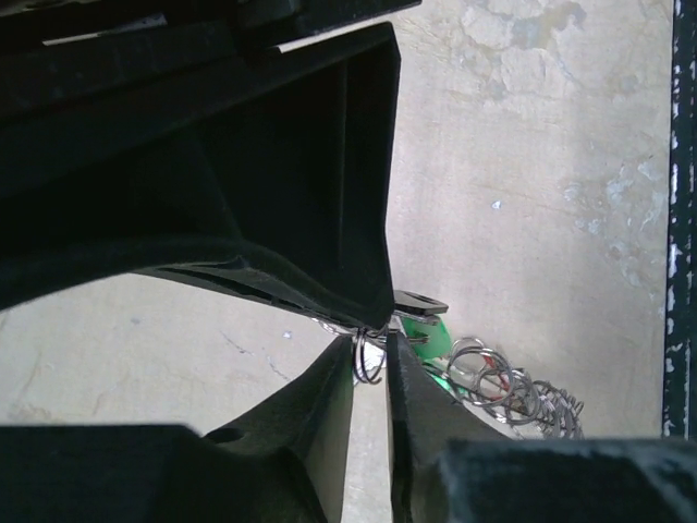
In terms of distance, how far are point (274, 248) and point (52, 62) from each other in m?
0.052

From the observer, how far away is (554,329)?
258mm

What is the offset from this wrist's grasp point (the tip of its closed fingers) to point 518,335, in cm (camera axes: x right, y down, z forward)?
(9.3, 1.7, 11.8)

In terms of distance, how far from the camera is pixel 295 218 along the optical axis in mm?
97

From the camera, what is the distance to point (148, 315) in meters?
0.379

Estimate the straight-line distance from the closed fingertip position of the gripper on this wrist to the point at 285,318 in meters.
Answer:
0.189

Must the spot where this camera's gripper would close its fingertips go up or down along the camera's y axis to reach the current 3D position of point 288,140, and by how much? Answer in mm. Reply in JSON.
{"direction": "up", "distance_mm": 50}

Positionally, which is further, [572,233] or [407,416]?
[572,233]

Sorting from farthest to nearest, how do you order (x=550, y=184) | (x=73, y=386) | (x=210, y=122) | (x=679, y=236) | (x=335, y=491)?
1. (x=73, y=386)
2. (x=550, y=184)
3. (x=679, y=236)
4. (x=335, y=491)
5. (x=210, y=122)

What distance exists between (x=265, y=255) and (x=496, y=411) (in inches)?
8.76

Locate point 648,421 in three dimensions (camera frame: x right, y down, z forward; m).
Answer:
(0.158, 0.084, 0.229)

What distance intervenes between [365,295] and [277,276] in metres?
0.044

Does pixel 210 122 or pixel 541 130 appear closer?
pixel 210 122

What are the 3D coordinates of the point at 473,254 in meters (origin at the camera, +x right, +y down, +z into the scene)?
(0.078, -0.004, 0.286)

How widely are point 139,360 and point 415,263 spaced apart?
0.745 ft

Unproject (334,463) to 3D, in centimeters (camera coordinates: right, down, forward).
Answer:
(-0.3, 4.1, 9.5)

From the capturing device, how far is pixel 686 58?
0.256 meters

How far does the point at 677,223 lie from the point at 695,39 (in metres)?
0.114

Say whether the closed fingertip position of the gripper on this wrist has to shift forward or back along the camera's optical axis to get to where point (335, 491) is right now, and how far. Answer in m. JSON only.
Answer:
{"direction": "back", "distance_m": 0.049}

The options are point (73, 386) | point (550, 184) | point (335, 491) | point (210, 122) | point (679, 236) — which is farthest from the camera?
point (73, 386)

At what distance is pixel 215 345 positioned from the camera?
1.143ft

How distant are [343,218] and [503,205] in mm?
198

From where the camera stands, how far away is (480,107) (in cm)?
30.5

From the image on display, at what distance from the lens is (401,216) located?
12.26 inches

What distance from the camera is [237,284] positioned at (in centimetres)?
10.0

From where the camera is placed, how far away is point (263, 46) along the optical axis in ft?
0.216
